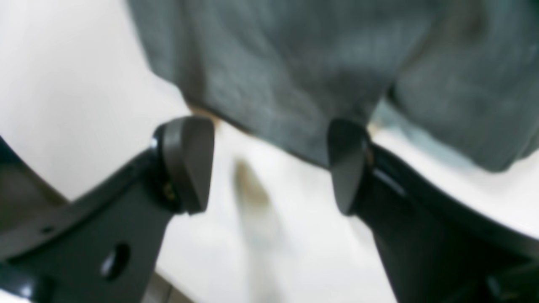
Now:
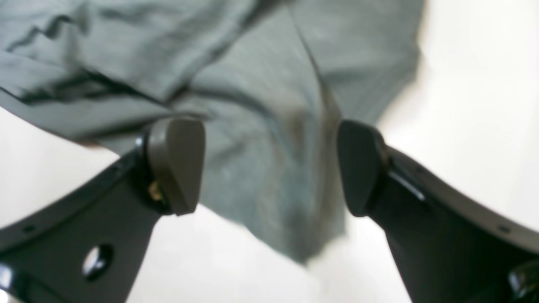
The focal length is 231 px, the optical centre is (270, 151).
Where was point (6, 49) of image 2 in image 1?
out of view
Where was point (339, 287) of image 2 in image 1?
[536, 223]
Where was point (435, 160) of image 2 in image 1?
out of view
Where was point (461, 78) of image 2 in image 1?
out of view
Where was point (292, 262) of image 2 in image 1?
[458, 175]
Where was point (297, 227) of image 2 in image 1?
[489, 112]
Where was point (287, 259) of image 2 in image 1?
[450, 168]
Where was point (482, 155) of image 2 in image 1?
out of view
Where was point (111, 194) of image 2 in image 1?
on the gripper
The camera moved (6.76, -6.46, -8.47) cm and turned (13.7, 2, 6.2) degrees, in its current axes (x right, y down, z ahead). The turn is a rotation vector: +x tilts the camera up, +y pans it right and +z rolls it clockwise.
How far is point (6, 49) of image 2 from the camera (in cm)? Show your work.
Match in image 1: out of view, so can't triangulate
Depth by eye ≈ 27.9 cm
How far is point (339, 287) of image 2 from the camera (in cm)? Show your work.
Match in image 1: (536, 223)
Lens distortion: too large to triangulate
Depth by eye ≈ 18.3 cm
